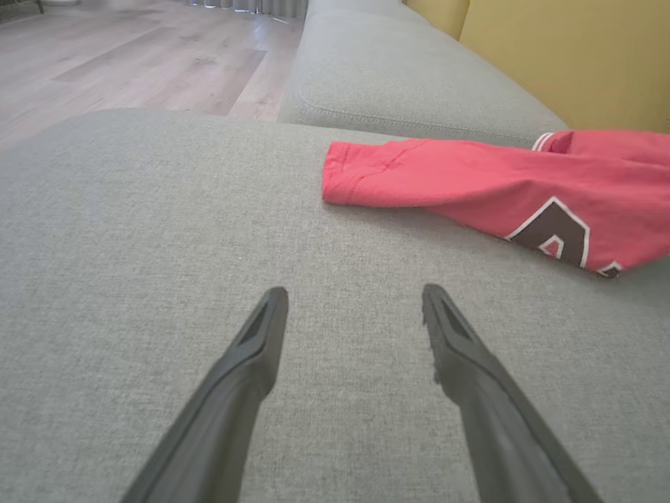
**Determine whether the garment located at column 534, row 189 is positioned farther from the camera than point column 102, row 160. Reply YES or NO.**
NO

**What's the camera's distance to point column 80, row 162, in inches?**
The depth is 10.9 in.

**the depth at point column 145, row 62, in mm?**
The camera is 1665 mm from point column 145, row 62.

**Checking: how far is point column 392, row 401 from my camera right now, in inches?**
Close to 5.9 in.

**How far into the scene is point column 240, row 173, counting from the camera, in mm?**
That's 277 mm.

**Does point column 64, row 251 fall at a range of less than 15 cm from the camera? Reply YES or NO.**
NO

